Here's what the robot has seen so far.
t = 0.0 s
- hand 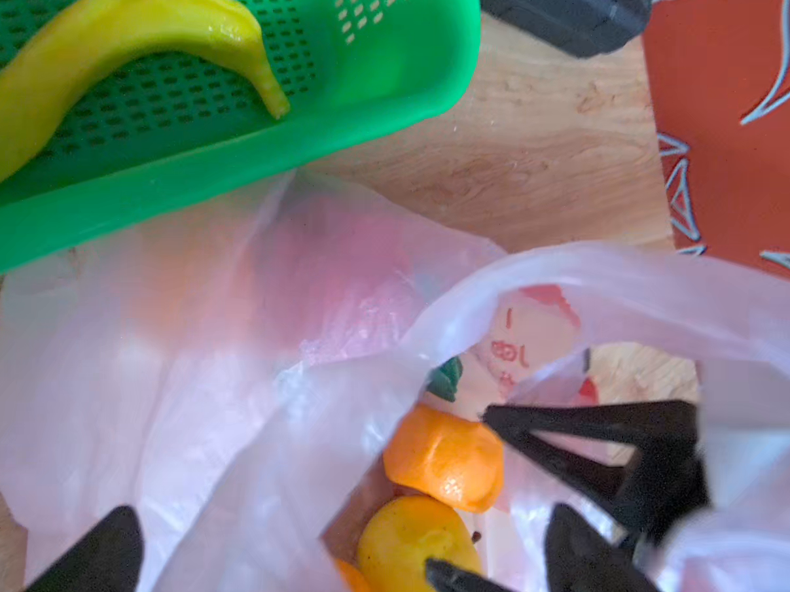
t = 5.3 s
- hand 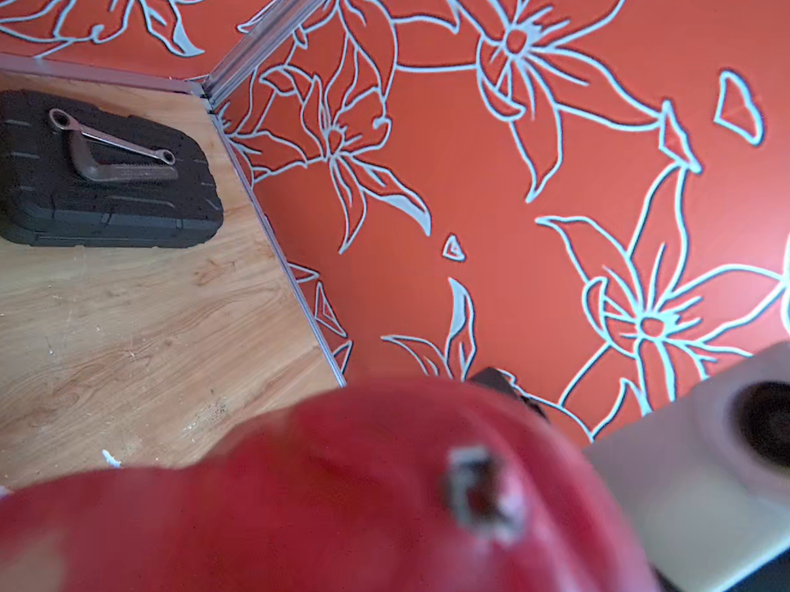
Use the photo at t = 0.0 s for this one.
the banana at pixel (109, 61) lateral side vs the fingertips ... Left
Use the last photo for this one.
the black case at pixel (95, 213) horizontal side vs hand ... Left
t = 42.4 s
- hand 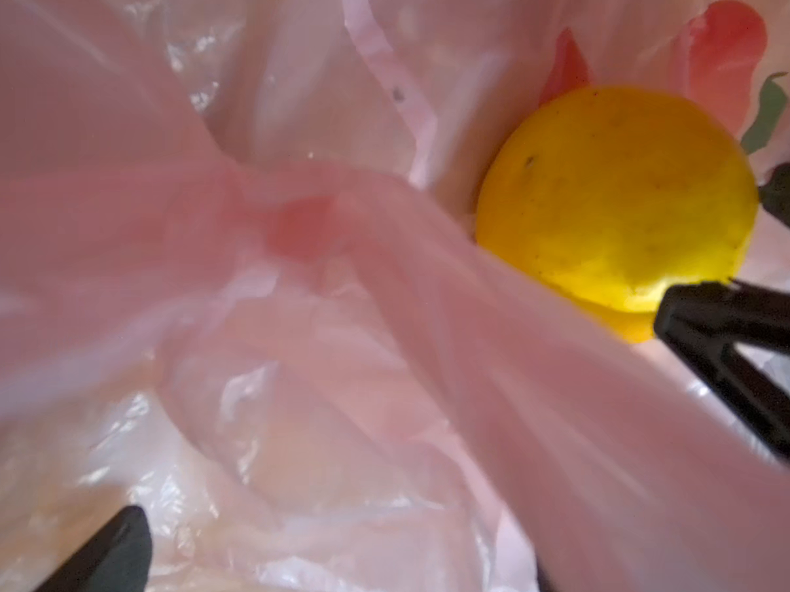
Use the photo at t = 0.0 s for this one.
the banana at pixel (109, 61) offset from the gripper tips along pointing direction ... 15.9 centimeters
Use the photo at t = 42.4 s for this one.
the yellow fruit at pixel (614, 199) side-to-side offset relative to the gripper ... Right 7.6 centimeters
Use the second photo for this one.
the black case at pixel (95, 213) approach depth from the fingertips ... 35.9 centimeters
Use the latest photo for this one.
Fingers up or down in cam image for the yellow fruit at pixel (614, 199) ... Up
